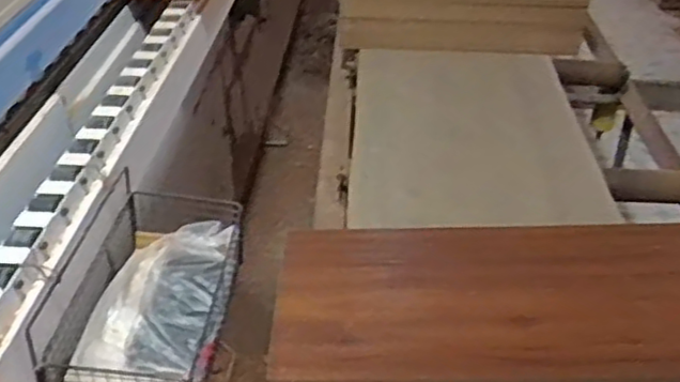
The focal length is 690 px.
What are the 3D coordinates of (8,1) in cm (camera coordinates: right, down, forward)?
(-38.1, -21.7, 79.9)

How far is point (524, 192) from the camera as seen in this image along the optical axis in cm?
118.4

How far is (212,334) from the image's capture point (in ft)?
2.364

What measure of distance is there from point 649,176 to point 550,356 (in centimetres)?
56.1

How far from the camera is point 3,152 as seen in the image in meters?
0.742

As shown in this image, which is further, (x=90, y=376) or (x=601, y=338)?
(x=601, y=338)

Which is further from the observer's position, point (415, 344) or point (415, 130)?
point (415, 130)

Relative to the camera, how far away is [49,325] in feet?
2.021

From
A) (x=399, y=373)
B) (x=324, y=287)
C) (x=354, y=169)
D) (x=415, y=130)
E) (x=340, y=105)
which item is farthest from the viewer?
(x=340, y=105)

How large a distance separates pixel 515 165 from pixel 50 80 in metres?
0.752

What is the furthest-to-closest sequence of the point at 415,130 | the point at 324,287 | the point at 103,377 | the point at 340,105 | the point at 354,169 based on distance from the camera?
the point at 340,105, the point at 415,130, the point at 354,169, the point at 324,287, the point at 103,377

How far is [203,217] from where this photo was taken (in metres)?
0.819

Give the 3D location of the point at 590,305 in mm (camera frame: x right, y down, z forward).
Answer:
(271, 123, 735)

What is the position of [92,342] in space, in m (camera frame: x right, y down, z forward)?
(-0.248, 0.152, 0.689)

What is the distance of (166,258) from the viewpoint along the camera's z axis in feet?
2.526

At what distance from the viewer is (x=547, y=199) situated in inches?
46.05

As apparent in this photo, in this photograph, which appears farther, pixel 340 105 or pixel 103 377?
pixel 340 105

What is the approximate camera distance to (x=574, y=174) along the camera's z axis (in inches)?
45.52

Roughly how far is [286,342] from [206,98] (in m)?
1.056

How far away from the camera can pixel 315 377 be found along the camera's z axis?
2.213 feet

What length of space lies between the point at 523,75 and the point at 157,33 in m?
0.753

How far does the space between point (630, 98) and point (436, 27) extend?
1.518 feet

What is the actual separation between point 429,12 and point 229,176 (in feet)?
2.305
